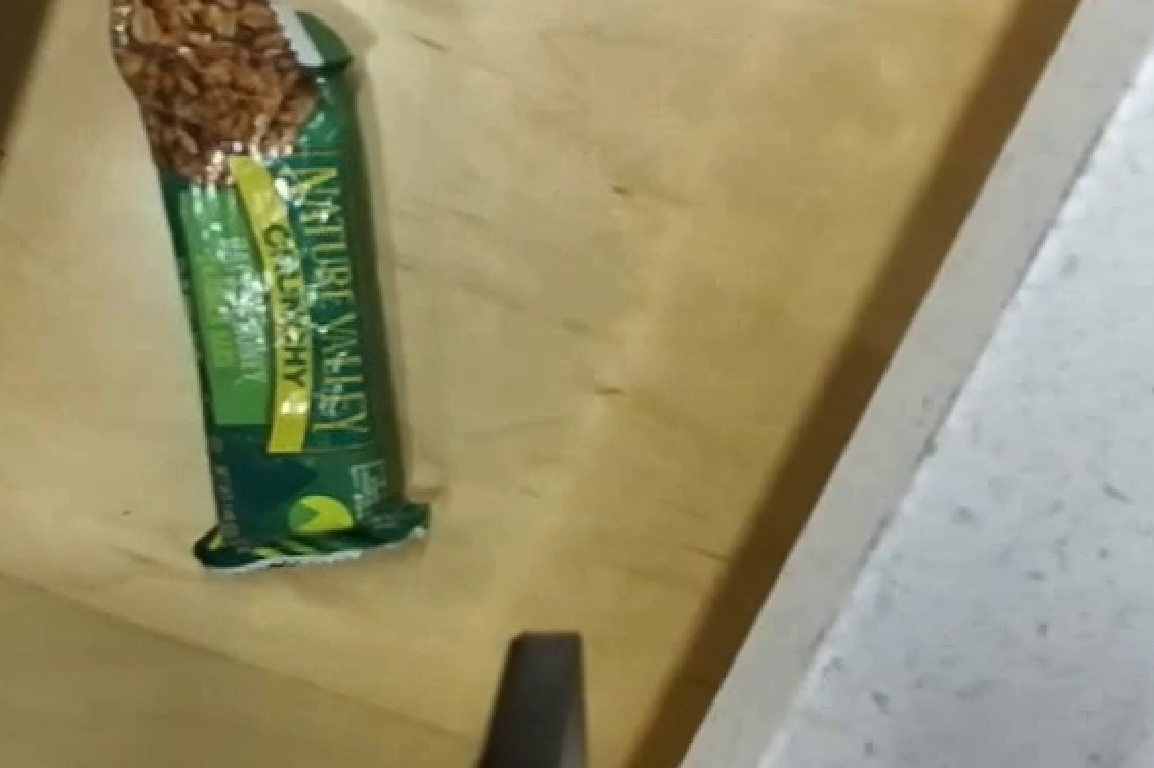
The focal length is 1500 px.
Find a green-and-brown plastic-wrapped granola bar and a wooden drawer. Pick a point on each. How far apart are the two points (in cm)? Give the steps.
Green-and-brown plastic-wrapped granola bar: pixel (232, 66), depth ≈ 31.5 cm
Wooden drawer: pixel (706, 5), depth ≈ 33.5 cm
Gap in the image plane ≈ 10.2 cm
Depth gap = 33.5 - 31.5 = 2.0 cm
Straight-line distance = √(gap in the image plane² + depth gap²) = √(10.2² + 2.0²) = 10.4 cm
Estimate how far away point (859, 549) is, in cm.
22.5
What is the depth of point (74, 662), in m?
0.350
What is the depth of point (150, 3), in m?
0.314
